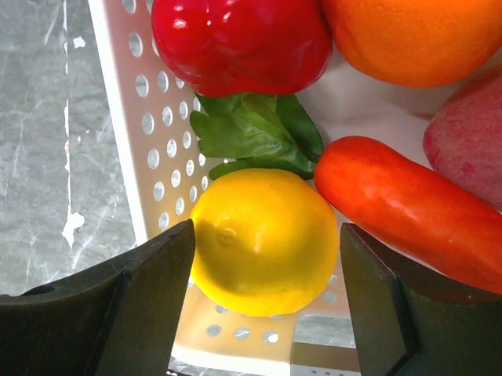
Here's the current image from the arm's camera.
**Question:** If the camera rolled a half turn around its lens axis, which side of the image would the basket seen at [354, 105] be on, left or right?
**Answer:** Left

**Question:** If you scatter-plot the objects' pixel coordinates on matplotlib's default y-up axes without inverting them, which of the red pepper seen at [239, 46] or the lemon is plotted lower?
**Answer:** The red pepper

